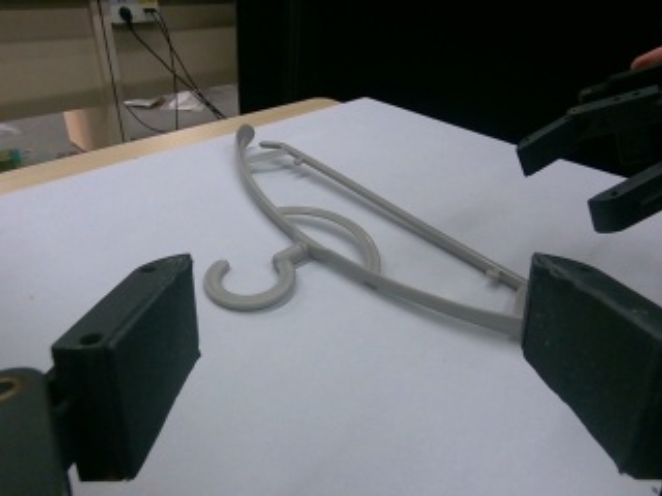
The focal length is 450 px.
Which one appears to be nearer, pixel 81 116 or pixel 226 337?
pixel 226 337

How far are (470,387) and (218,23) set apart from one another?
1.858 meters

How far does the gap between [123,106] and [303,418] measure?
68.75 inches

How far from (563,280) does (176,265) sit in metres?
0.078

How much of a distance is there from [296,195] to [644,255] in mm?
317

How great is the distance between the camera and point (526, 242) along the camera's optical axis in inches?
15.69

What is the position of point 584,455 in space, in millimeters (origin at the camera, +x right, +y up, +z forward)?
(132, -108, 233)

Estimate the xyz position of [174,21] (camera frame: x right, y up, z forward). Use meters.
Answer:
(-0.580, 0.842, 1.651)

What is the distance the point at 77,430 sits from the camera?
6.8 centimetres

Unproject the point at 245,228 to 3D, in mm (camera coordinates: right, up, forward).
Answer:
(-73, 17, 383)

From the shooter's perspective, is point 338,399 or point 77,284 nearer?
point 338,399

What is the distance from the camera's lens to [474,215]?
431mm

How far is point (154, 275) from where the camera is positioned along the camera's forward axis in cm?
8.8

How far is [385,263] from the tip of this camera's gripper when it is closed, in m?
0.248

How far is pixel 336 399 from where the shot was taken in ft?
0.815

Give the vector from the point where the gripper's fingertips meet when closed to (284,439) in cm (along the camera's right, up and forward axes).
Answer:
(-3.2, -8.9, 11.2)

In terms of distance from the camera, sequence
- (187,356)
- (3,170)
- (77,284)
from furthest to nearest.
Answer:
(3,170) > (77,284) > (187,356)

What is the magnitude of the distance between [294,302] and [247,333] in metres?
0.043

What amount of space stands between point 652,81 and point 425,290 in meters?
0.206

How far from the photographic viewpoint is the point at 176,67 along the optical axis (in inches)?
67.87

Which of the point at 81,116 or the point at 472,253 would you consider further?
the point at 81,116

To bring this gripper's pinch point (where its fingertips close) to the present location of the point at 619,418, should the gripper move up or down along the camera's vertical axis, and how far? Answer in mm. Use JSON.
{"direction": "down", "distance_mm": 21}

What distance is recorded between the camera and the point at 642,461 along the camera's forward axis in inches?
2.78

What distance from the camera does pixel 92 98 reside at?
5.267ft

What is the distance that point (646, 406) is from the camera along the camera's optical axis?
6.8cm

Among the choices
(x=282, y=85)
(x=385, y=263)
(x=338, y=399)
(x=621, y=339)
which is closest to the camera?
(x=621, y=339)

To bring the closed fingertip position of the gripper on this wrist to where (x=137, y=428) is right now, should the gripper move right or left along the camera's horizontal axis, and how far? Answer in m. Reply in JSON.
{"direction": "left", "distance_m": 0.040}
